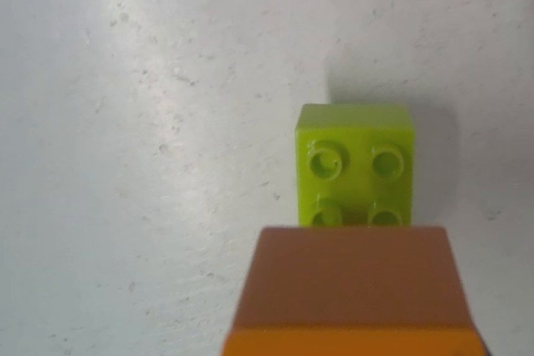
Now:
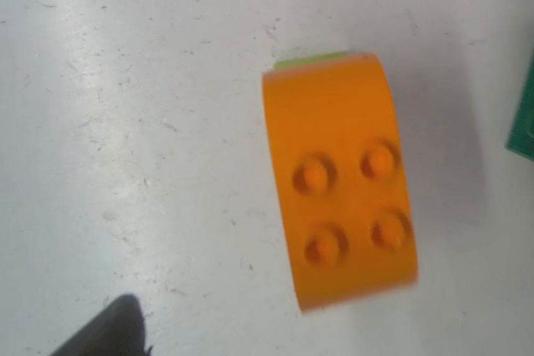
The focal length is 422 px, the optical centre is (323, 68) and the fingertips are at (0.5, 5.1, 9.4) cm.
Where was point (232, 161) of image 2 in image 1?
[269, 121]
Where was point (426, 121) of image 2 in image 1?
[530, 59]
